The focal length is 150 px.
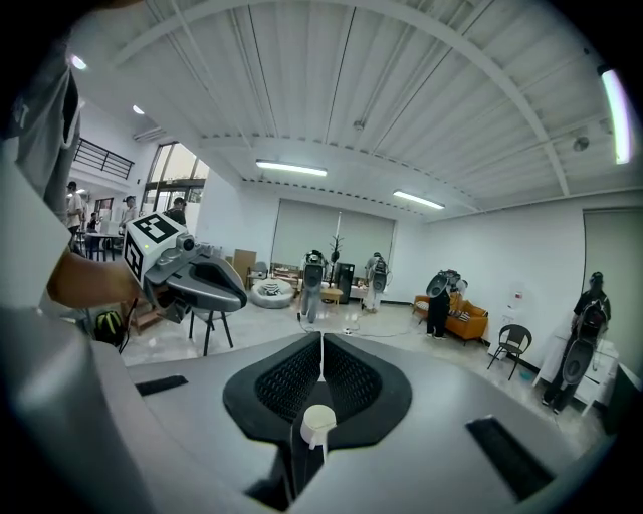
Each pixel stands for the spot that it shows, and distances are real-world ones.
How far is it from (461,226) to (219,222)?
629.7 cm

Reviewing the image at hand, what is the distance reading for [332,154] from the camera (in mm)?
2019

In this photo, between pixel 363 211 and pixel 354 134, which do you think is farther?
pixel 363 211

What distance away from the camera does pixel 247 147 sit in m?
1.854

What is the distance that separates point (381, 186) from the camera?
2.979 metres

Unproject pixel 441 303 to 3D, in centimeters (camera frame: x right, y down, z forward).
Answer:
(199.8, 74.2, 212.3)

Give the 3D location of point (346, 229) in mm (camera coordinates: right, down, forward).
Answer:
(658, -846, 4178)

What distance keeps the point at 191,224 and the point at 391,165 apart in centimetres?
554.8

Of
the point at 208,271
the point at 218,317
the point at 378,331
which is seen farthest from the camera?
the point at 378,331

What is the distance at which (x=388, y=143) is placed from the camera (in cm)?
165.3

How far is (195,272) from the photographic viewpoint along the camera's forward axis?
0.181 m

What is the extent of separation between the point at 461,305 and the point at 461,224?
6.349 feet

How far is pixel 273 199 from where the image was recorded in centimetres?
387.8

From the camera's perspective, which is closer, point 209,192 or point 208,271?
point 208,271

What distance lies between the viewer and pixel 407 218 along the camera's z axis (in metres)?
4.160

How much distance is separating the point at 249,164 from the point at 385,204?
3.595m

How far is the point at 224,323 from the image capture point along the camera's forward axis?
137.1cm
